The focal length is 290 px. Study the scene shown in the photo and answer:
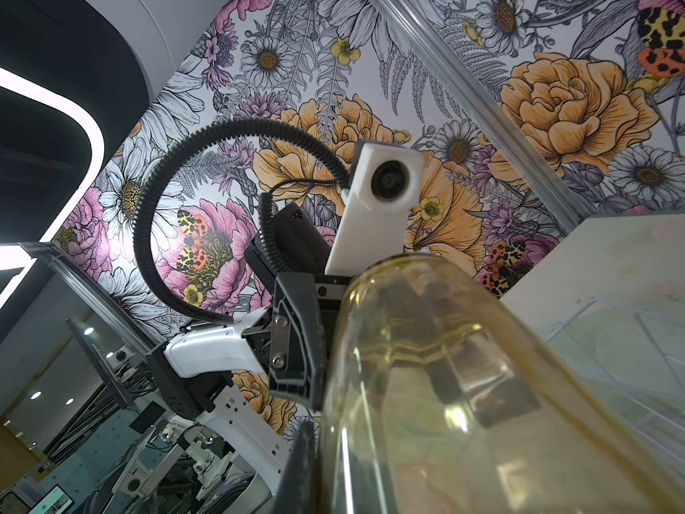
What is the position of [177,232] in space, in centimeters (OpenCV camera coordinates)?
(-45.0, -5.9, 75.3)

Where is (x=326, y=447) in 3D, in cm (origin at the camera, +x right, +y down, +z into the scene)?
(-0.5, 4.9, 7.6)

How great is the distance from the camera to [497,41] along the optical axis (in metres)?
0.592

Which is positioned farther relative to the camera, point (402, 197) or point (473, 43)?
point (473, 43)

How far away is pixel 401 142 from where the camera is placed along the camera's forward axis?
744 millimetres

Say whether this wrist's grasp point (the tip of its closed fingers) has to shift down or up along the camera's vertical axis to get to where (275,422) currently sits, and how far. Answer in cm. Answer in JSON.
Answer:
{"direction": "down", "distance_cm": 39.5}

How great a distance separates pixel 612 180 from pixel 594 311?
0.937 feet

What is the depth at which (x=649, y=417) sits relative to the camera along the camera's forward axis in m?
0.329

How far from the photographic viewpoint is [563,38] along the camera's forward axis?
1.633 ft

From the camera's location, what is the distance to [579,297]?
1.745 feet

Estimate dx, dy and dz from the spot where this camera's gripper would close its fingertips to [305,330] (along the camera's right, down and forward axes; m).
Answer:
(-0.013, -0.018, 0.060)

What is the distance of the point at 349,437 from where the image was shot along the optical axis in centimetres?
9.0

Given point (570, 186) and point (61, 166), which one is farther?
point (61, 166)

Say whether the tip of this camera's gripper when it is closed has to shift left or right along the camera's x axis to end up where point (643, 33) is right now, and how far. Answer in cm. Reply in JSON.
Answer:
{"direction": "right", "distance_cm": 39.6}

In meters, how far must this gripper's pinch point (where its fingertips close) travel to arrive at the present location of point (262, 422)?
0.439

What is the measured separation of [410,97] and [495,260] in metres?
0.441

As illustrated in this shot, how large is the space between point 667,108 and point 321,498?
659 millimetres

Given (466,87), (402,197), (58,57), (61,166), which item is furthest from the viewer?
(61,166)

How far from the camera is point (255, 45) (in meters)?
0.719

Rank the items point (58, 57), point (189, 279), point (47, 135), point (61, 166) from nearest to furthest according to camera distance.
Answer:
point (189, 279)
point (58, 57)
point (47, 135)
point (61, 166)

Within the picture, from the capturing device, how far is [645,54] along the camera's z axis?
43.0 cm

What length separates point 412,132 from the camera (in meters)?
0.743

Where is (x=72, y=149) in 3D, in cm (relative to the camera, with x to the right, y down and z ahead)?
(-201.0, -74.7, 204.9)

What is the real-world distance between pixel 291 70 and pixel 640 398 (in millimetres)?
841

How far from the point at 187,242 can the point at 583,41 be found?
0.875m

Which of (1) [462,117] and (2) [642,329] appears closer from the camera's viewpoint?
(2) [642,329]

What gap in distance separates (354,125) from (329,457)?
0.755m
